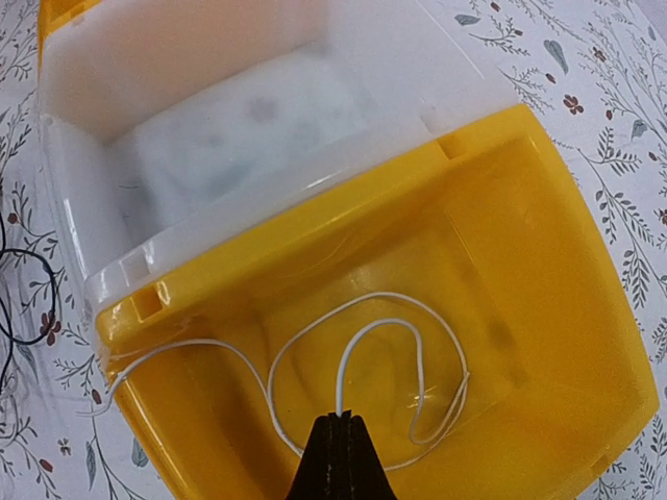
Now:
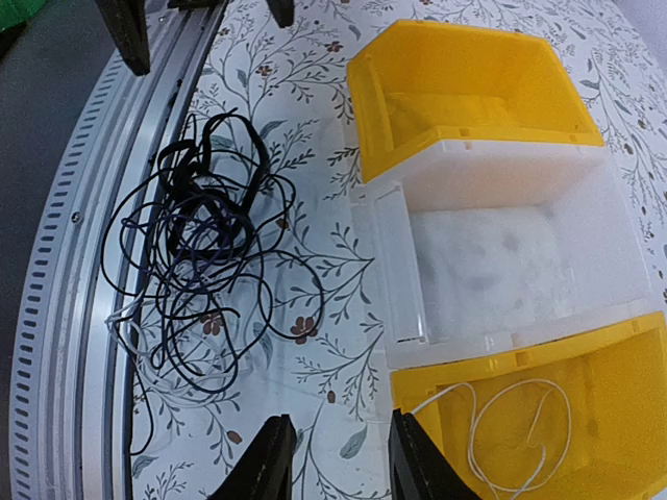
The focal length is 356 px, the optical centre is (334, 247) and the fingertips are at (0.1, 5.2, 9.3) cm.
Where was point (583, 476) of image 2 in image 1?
[506, 414]
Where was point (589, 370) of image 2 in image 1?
[458, 244]
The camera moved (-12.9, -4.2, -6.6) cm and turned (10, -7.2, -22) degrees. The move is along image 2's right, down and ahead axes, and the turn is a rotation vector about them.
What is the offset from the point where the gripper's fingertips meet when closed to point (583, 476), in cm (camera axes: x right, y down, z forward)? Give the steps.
In image 1: (506, 414)
Lens distortion: too large to triangulate
Estimated depth ≈ 17.5 cm
Right of the camera ≈ 17.9 cm
Down from the camera ≈ 16.5 cm
From the fingertips = (right, down, depth) - fingertips = (17.9, 16.5, 17.5) - (0.1, 5.2, 9.3) = (17.8, 11.3, 8.2) cm
Would the fingertips close on that exact spot? no
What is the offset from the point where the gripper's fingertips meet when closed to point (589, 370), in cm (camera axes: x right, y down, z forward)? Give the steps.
In image 1: (458, 244)
Lens distortion: too large to triangulate
Estimated depth ≈ 21.7 cm
Right of the camera ≈ 19.9 cm
Down from the camera ≈ 9.6 cm
From the fingertips = (right, down, depth) - fingertips = (19.9, 9.6, 21.7) - (0.1, 5.2, 9.3) = (19.8, 4.4, 12.4) cm
Would the fingertips close on that exact spot? no
